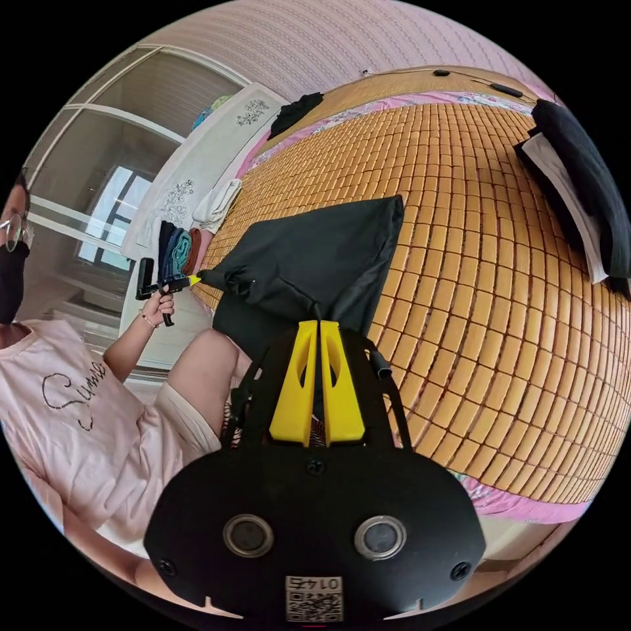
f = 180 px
* **closest between the surface at x=463, y=216 and the surface at x=308, y=204:** The surface at x=463, y=216.
* **closest between the surface at x=213, y=216 and the surface at x=427, y=223:** The surface at x=427, y=223.
* **closest between the surface at x=223, y=196 and the surface at x=428, y=428:** The surface at x=428, y=428.
